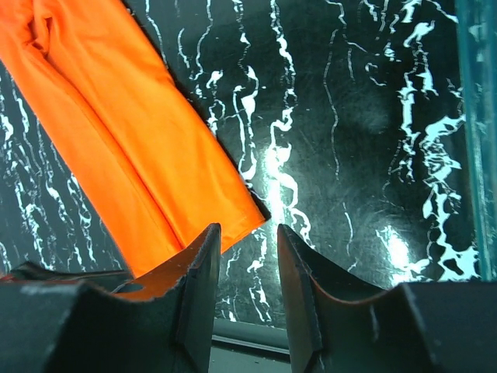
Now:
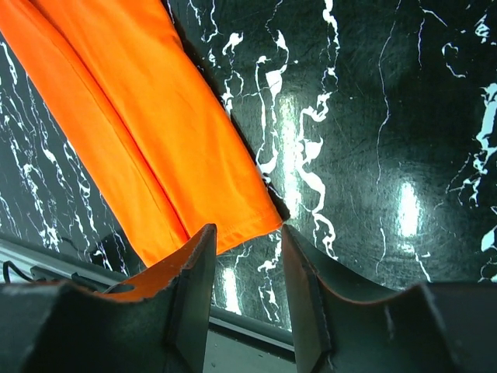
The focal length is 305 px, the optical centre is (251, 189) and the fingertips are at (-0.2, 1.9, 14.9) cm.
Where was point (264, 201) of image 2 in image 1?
[248, 202]
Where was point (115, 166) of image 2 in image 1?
[116, 193]
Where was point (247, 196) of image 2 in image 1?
[233, 199]
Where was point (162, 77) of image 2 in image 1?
[159, 111]
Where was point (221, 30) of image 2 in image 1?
[205, 70]
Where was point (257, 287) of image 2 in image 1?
[248, 289]
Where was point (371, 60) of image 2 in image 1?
[318, 80]
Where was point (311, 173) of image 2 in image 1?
[285, 174]
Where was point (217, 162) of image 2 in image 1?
[207, 175]
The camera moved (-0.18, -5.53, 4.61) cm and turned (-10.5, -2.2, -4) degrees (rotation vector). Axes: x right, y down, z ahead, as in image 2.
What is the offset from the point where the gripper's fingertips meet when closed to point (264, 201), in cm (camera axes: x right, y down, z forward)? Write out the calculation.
Same point in image 1: (248, 202)
Lens distortion: small
Without the rotation = (248, 202) rotated by (10.5, 2.2, 4) degrees = (261, 146)
Parallax in y = 146 - 201 = -55 px
Pixels from centre = 146 - 189 = -43 px
Depth = (focal length * move down - pixels from centre * move ahead) / parallax = (305 * (-5.53) - (-43) * 4.61) / (-55) = (-1686.65 - (-198.23)) / (-55) = -1488.42 / (-55) = 27.1 cm
Right of the camera = (x - centre x) * depth / focal length = (264 - 251) * 27.1 / 305 = 1.2 cm
Down from the camera = (y - centre y) * depth / focal length = (201 - 189) * 27.1 / 305 = 1.1 cm
From the fingertips = (right, down, depth) - fingertips = (1.2, 1.1, 27.1) - (-0.2, 1.9, 14.9) = (1.4, -0.8, 12.2) cm
Would the fingertips close on that exact spot? no
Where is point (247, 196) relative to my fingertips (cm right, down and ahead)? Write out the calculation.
Same point in image 1: (233, 199)
Lens distortion: small
Without the rotation = (233, 199) rotated by (10.5, 2.2, 4) degrees = (246, 142)
Parallax in y = 142 - 196 = -54 px
Pixels from centre = 142 - 189 = -47 px
Depth = (focal length * move down - pixels from centre * move ahead) / parallax = (305 * (-5.53) - (-47) * 4.61) / (-54) = (-1686.65 - (-216.67)) / (-54) = -1469.98 / (-54) = 27.2 cm
Right of the camera = (x - centre x) * depth / focal length = (247 - 251) * 27.2 / 305 = -0.4 cm
Down from the camera = (y - centre y) * depth / focal length = (196 - 189) * 27.2 / 305 = 0.6 cm
From the fingertips = (right, down, depth) - fingertips = (-0.4, 0.6, 27.2) - (-0.2, 1.9, 14.9) = (-0.2, -1.3, 12.3) cm
Would the fingertips close on that exact spot? no
